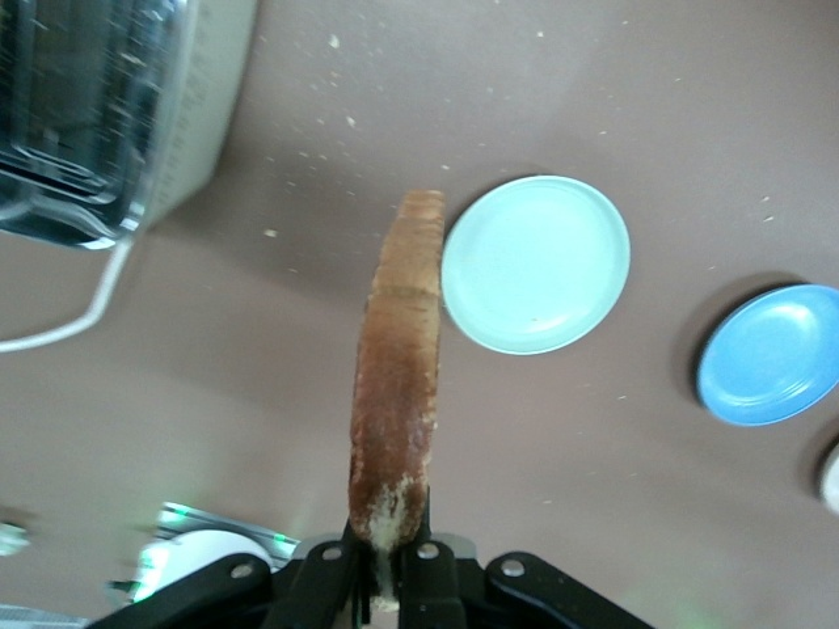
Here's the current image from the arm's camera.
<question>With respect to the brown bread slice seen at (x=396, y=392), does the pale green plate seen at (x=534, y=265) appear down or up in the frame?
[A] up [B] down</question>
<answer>A</answer>
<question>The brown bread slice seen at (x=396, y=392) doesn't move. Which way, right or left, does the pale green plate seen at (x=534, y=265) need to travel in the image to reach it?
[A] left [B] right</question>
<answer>A</answer>
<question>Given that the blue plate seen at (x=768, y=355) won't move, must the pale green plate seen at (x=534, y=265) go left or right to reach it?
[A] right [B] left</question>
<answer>A</answer>
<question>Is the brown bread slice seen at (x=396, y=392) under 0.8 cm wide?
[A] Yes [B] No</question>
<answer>B</answer>
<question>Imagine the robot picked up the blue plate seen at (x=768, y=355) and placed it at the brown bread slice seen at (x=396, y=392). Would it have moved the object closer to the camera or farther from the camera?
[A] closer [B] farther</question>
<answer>A</answer>
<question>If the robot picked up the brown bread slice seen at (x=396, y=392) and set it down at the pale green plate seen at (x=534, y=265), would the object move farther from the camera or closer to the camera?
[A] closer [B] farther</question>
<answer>B</answer>
